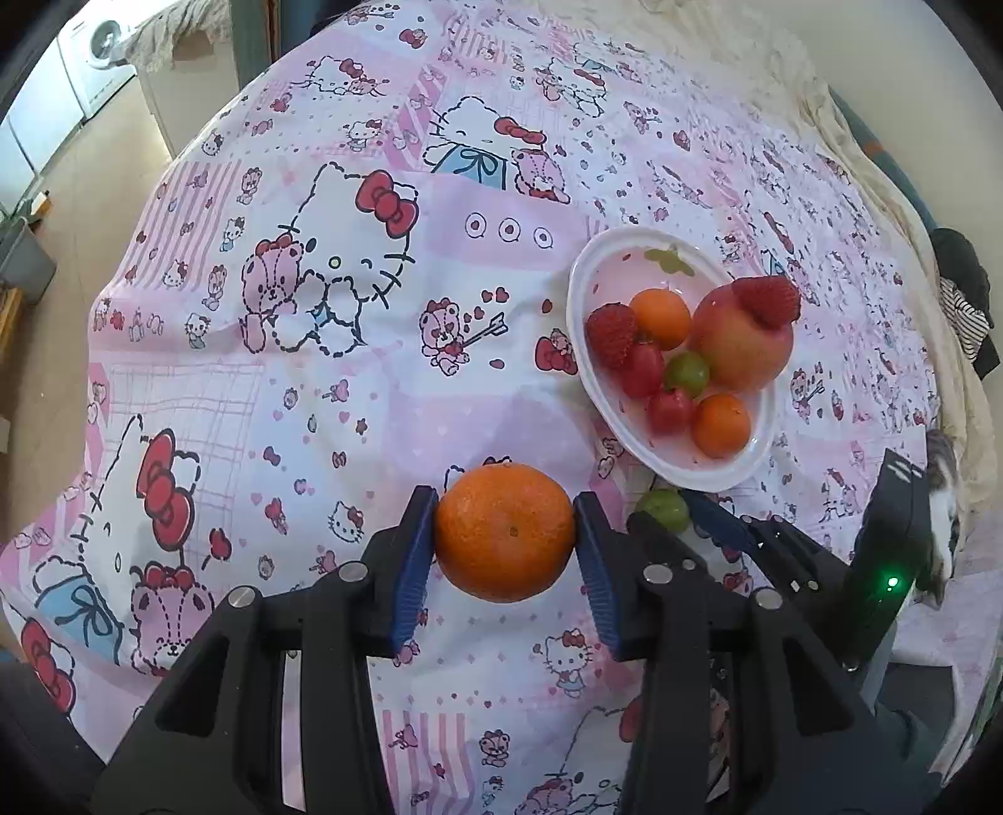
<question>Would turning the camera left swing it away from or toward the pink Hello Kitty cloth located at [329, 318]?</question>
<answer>toward</answer>
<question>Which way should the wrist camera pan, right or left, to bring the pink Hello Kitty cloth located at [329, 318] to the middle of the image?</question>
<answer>left</answer>
